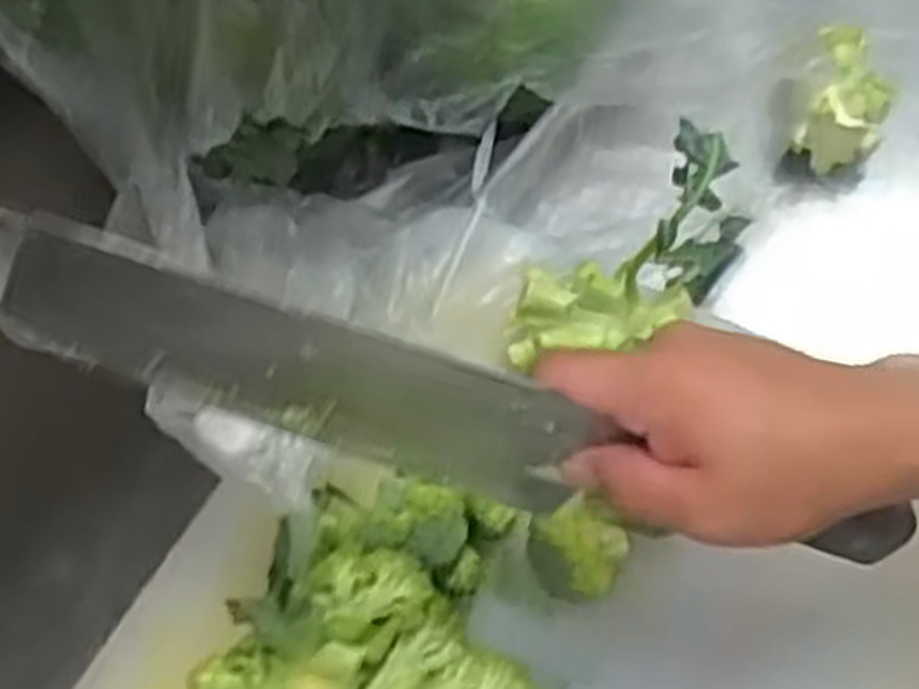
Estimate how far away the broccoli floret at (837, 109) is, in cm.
63.3
